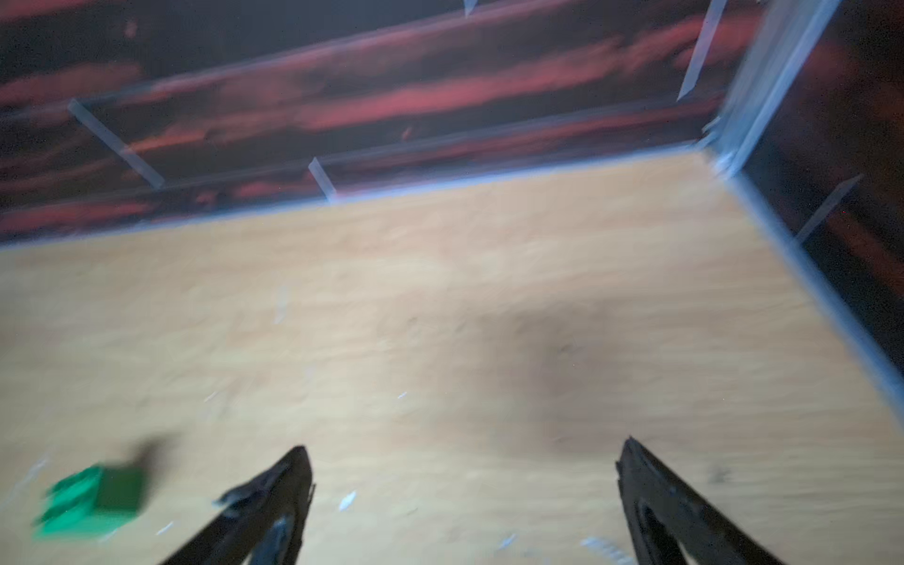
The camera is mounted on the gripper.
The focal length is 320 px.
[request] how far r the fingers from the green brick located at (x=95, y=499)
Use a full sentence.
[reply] The green brick located at (x=95, y=499) lies roughly 29.4 centimetres from the fingertips.
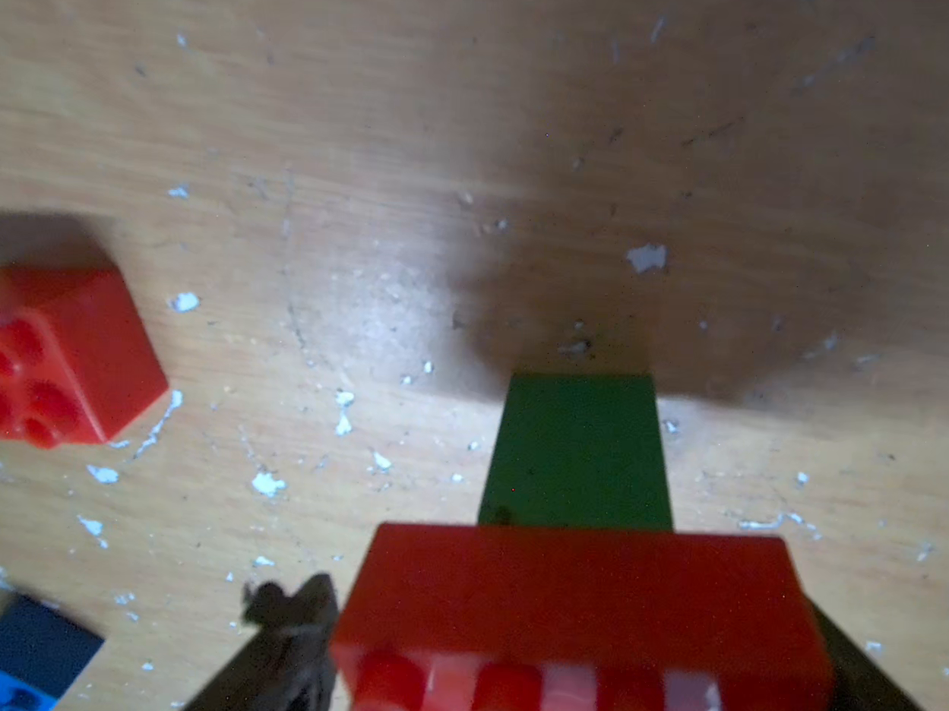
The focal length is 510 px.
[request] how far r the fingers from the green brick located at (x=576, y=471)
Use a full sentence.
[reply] The green brick located at (x=576, y=471) lies roughly 2.5 centimetres from the fingertips.
